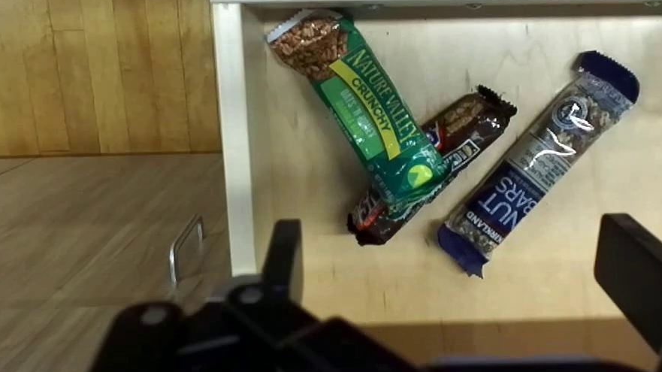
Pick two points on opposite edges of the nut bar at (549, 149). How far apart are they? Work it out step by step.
True size ≈ 16.1 cm
Edge pixels: (457, 263), (619, 64)
Size in the image = √((619 − 457)² + (263 − 64)²) = 257 px
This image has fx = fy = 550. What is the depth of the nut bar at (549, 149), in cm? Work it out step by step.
Depth = focal length × true size ÷ size in the image = 550 × 16.1 ÷ 257 = 34.5 cm
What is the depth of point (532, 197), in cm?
35.1
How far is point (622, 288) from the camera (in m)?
0.146
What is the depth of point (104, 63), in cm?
100.6
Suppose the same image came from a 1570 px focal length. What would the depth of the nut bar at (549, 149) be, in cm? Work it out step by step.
Depth = focal length × true size ÷ size in the image = 1570 × 16.1 ÷ 257 = 98.4 cm
